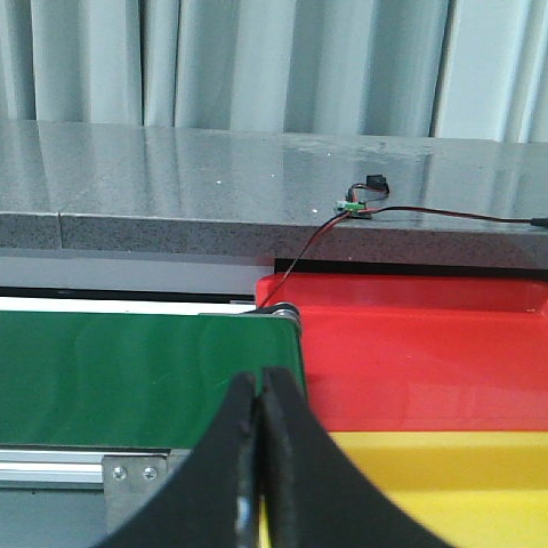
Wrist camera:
- the move, not forward, that aims the claw at the yellow plastic tray seen at (489, 490) in centimeters? No need to be exact.
- Right: 14cm, down: 19cm
- Q: lateral offset of the red plastic tray seen at (408, 353) from the end effector's fingertips. Report lengths in centimeters. No need to be exact.
- Right: 14cm
- Along the approach axis, how far is the red plastic tray seen at (408, 353) ahead of the jaws in centimeters? No need to be exact.
- 36cm
- What distance separates the yellow plastic tray seen at (489, 490) from the camera in centimeters? No need to be exact.
- 36cm
